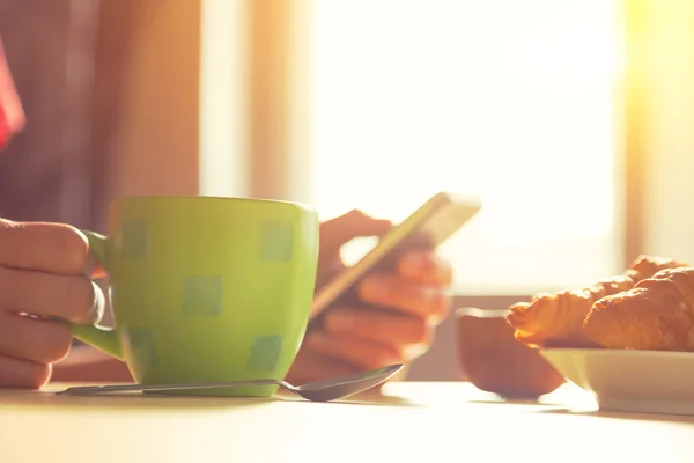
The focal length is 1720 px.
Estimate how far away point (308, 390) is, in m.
0.733
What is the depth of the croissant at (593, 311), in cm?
78.4
